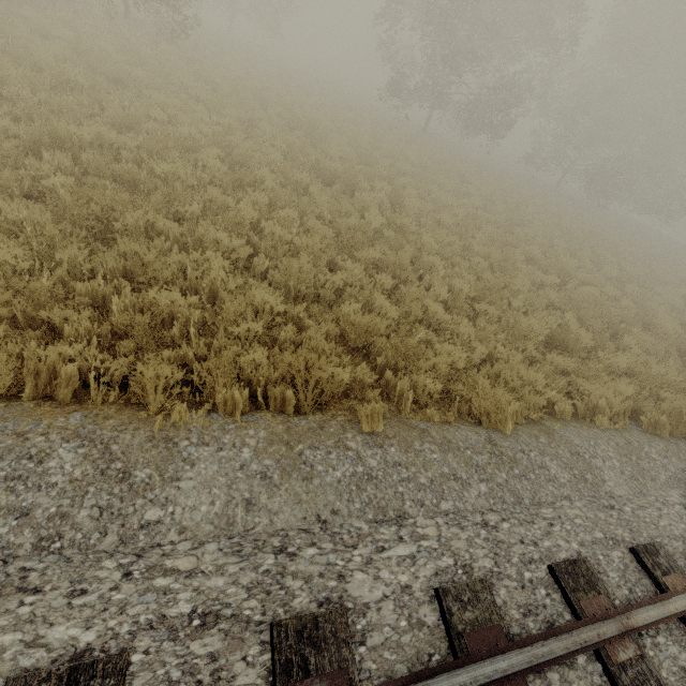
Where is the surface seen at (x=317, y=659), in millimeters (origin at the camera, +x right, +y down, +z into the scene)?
(-147, 1847, 2000)

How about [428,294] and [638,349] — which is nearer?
[428,294]

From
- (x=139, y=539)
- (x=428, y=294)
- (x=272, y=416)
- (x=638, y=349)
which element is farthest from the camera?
(x=638, y=349)

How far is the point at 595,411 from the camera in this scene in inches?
238

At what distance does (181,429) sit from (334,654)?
6.64ft

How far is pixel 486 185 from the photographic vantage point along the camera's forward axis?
21.8 m

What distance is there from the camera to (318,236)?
6.54 metres

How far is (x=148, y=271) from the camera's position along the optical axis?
4.66 m

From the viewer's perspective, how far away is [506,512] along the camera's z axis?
3453 mm

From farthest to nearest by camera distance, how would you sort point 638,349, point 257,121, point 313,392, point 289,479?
point 257,121, point 638,349, point 313,392, point 289,479

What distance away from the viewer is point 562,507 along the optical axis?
148 inches

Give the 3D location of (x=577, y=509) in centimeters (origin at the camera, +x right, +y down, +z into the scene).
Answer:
(259, 184, 379)

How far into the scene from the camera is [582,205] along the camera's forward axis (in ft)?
111

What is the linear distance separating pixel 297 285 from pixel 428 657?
4812 mm

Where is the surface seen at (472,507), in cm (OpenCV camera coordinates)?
(128, 163, 340)

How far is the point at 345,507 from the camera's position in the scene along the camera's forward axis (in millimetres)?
2945

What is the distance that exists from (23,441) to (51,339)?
1.57 meters

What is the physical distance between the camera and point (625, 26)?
1068 inches

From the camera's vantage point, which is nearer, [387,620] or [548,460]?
[387,620]

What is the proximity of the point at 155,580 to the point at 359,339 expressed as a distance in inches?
149

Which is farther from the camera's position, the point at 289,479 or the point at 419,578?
the point at 289,479
